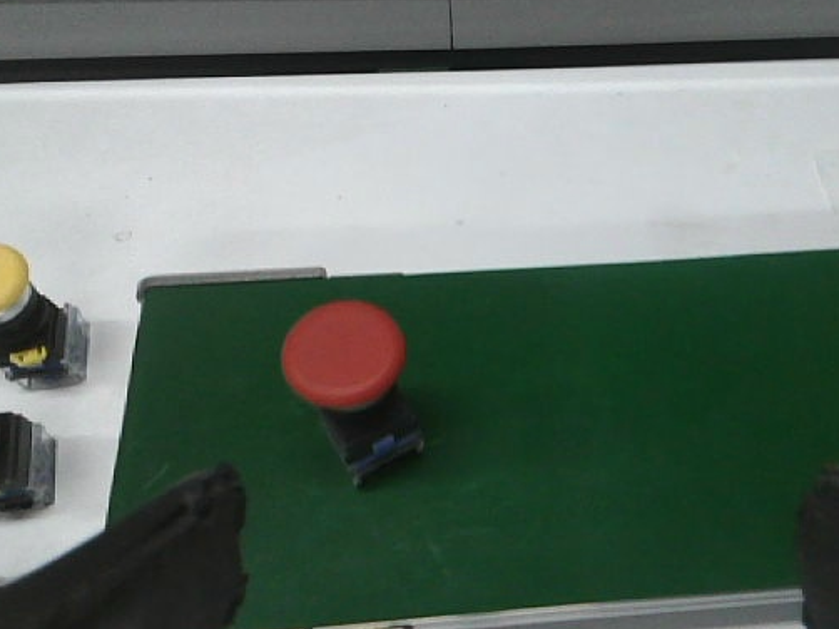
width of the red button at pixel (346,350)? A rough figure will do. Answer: ~4 centimetres
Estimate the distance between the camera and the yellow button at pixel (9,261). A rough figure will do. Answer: ~34 centimetres
